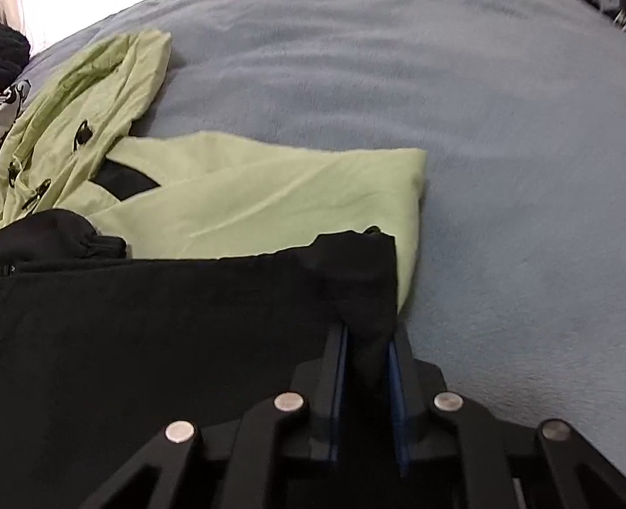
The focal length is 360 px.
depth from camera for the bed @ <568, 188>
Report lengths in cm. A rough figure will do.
16cm
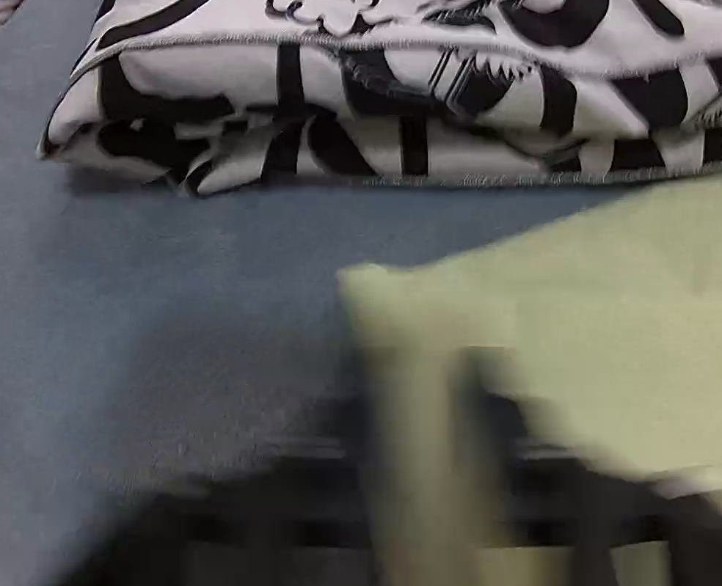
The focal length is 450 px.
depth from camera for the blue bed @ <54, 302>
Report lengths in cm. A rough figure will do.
14cm
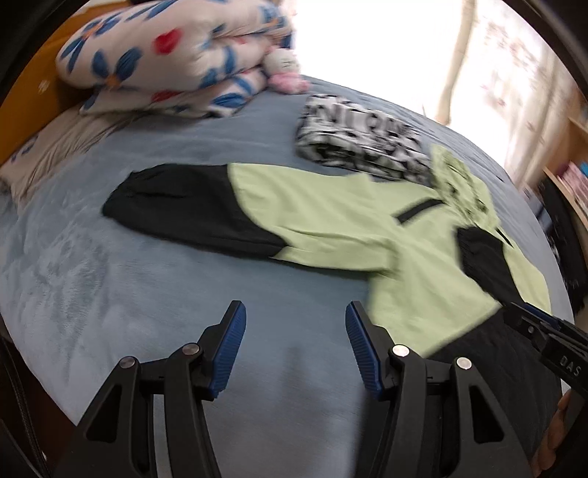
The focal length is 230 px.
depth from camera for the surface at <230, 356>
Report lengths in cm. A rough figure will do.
9cm
